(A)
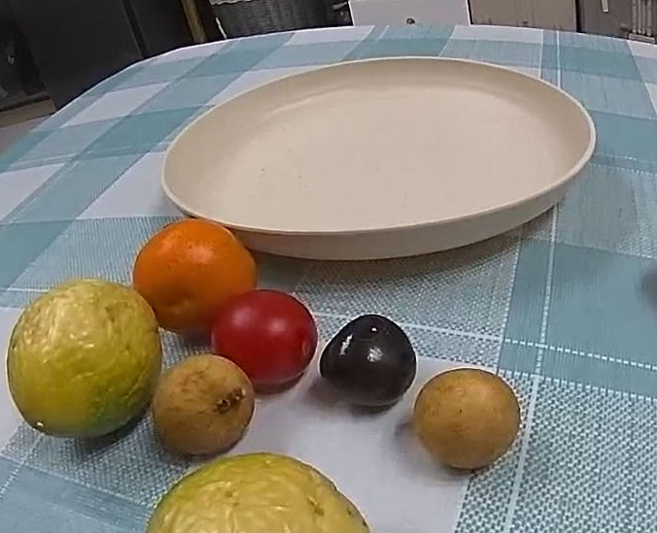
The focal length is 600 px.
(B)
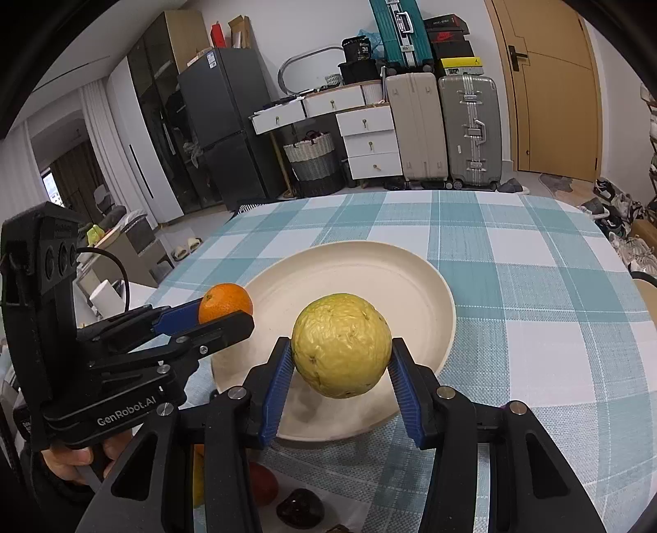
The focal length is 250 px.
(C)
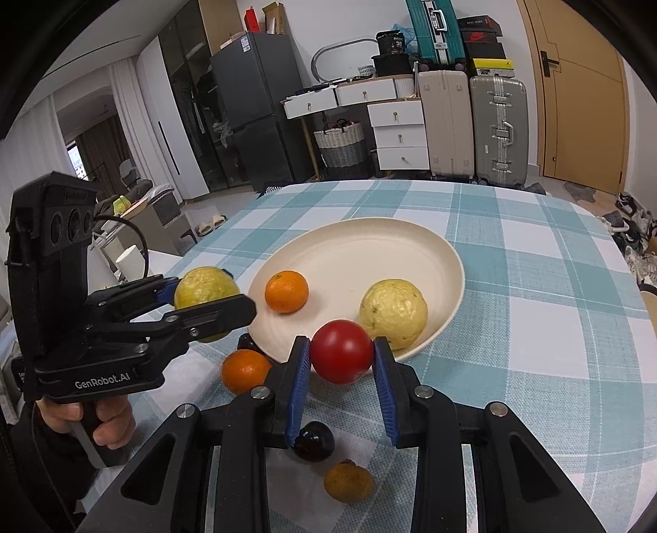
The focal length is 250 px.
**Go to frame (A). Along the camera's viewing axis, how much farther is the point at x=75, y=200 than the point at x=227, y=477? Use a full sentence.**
Along the optical axis, the point at x=75, y=200 is offset behind the point at x=227, y=477 by 24.6 centimetres.

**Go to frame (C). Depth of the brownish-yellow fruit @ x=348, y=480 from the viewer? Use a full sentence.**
From the lens, the brownish-yellow fruit @ x=348, y=480 is about 10.4 centimetres away.

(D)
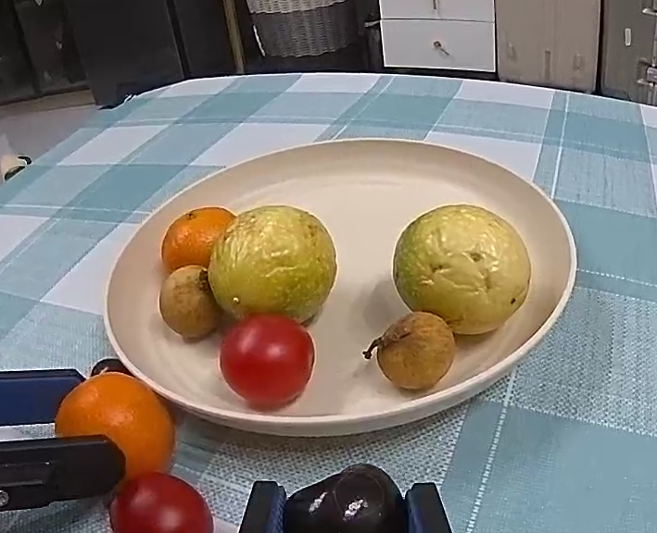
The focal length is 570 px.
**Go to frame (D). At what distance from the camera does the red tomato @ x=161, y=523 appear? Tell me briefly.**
The red tomato @ x=161, y=523 is at a depth of 14.7 centimetres.

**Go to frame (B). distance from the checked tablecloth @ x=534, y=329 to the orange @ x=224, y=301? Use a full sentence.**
A string stretched from the checked tablecloth @ x=534, y=329 to the orange @ x=224, y=301 would measure 25.7 centimetres.

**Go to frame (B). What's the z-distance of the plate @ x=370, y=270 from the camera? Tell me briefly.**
The plate @ x=370, y=270 sits 25.9 centimetres from the camera.

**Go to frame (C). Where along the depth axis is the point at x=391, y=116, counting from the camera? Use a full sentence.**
The camera's distance to the point at x=391, y=116 comes out to 147.5 centimetres.

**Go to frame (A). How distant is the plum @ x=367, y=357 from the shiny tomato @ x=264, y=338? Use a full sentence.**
The vector from the shiny tomato @ x=264, y=338 to the plum @ x=367, y=357 has a length of 3.3 centimetres.

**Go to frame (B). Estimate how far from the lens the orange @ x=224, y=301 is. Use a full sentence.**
The distance from the camera to the orange @ x=224, y=301 is 18.3 centimetres.

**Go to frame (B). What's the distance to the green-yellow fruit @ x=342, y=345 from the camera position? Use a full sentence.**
The picture puts the green-yellow fruit @ x=342, y=345 at a depth of 10.1 centimetres.

